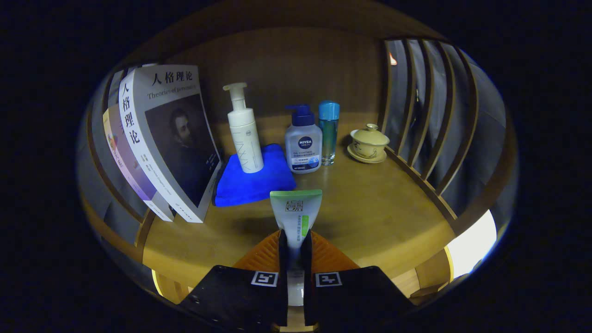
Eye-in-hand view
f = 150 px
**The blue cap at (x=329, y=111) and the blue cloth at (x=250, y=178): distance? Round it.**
18 cm.

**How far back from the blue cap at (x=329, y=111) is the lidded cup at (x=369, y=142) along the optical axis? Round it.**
4 cm.

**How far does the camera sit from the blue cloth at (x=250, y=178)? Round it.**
24 cm.

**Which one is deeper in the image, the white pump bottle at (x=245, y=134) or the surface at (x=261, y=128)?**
The surface at (x=261, y=128).

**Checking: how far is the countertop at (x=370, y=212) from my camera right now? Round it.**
20 cm.

